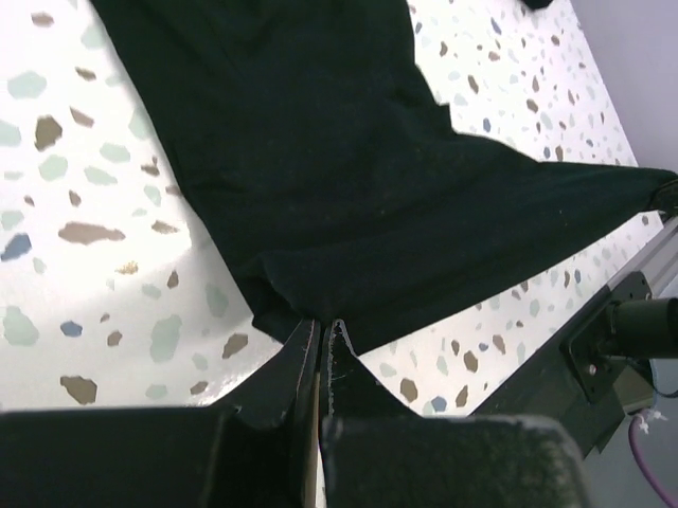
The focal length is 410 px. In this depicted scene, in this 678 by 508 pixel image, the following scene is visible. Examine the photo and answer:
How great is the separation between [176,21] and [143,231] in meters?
0.140

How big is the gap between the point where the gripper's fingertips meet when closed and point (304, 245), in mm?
127

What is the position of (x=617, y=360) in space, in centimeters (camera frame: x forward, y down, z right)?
(44.3, 11.2, 29.4)

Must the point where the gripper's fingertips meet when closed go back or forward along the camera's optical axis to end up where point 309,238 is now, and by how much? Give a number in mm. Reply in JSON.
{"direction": "forward", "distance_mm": 126}

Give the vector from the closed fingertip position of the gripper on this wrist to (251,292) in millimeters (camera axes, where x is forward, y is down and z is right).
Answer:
(106, -3, -50)

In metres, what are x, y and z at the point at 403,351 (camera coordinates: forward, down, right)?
(0.316, 0.072, 0.044)

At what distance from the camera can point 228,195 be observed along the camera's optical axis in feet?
0.859

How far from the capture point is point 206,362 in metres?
0.242

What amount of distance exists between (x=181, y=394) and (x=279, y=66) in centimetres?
23.1

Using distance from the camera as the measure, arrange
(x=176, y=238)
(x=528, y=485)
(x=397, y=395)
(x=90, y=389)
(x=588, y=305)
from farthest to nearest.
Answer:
1. (x=588, y=305)
2. (x=397, y=395)
3. (x=176, y=238)
4. (x=90, y=389)
5. (x=528, y=485)

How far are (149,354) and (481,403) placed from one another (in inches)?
10.29

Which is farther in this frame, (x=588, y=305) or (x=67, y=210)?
(x=588, y=305)

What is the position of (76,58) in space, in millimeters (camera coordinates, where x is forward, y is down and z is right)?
(237, -116, -156)

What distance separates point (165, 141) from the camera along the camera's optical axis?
0.827 feet

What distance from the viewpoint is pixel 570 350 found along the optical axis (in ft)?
1.331

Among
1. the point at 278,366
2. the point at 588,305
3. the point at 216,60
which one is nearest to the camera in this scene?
the point at 278,366

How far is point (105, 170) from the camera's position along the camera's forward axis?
23.4cm

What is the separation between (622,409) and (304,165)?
424 millimetres

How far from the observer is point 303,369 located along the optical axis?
0.093 m

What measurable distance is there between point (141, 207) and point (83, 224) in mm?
31

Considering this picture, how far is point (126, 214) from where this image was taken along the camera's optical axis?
235mm

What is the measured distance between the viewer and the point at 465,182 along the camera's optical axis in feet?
1.106

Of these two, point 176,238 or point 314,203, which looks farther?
point 314,203

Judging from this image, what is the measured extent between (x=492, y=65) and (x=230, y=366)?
0.414m

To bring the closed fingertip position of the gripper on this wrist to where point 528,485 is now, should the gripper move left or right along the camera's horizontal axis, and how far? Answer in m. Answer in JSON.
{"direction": "right", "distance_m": 0.021}

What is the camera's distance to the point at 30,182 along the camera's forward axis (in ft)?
0.704

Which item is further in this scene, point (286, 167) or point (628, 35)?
point (628, 35)
